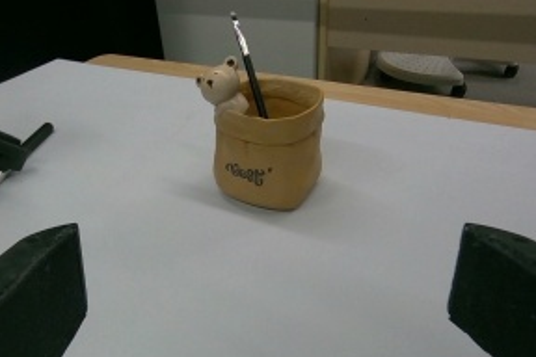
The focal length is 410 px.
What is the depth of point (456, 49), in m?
1.273
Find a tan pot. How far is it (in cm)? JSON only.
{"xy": [267, 149], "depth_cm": 27.3}
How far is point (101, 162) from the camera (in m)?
0.393
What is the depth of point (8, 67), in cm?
129.4
